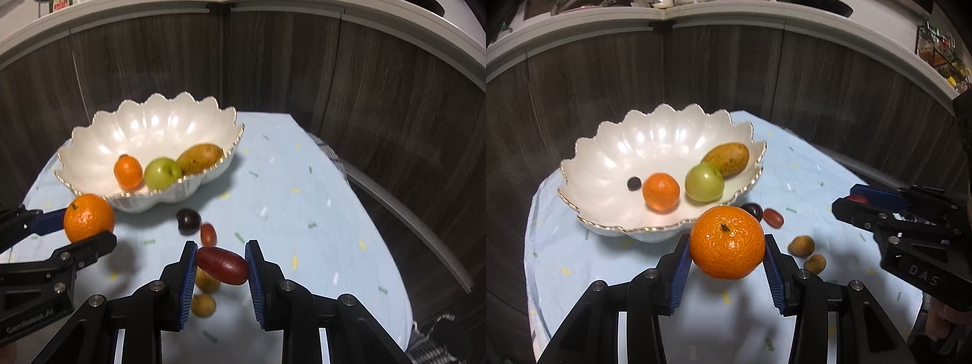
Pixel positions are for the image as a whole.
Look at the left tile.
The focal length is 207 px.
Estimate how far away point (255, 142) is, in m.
0.359
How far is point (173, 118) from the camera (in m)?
0.367
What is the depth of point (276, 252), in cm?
20.7
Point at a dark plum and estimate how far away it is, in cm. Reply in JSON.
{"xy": [188, 220], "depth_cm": 21.7}
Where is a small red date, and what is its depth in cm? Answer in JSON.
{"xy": [208, 234], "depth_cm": 21.2}
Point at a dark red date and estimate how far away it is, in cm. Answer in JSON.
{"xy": [222, 265], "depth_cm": 10.3}
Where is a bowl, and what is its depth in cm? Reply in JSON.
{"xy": [151, 129], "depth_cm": 36.5}
